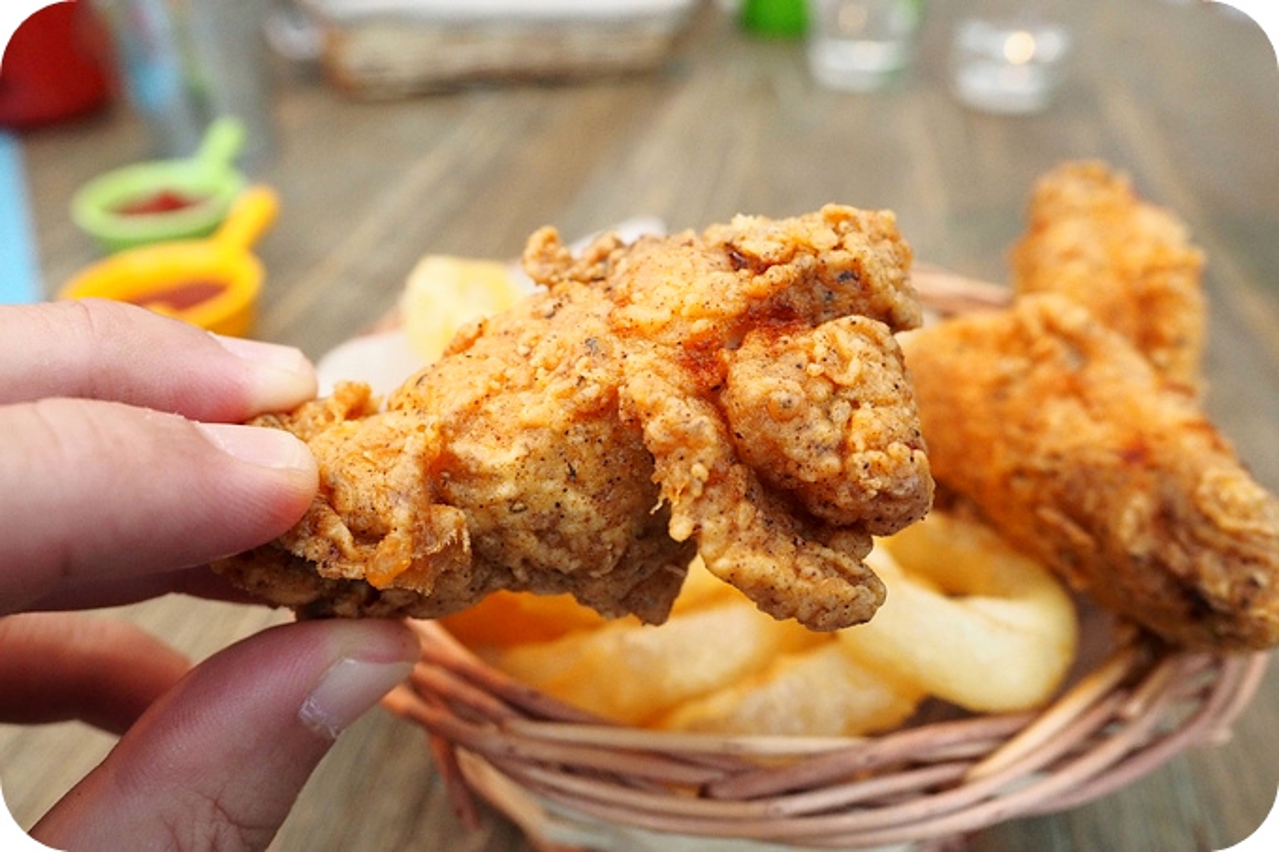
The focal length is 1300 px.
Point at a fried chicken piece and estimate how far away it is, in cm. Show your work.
Pixel: (631, 439)
Opposite edges: (219, 568), (918, 320)
Apparent size = √((918 − 219)² + (568 − 320)²) = 742 px
Actual size ≈ 9.5 cm
Distance from the camera = focal length × actual size ÷ apparent size = 1300 × 9.5 ÷ 742 = 16.6 cm
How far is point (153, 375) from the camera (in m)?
0.186
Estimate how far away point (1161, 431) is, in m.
0.217
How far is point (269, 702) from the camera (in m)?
0.179
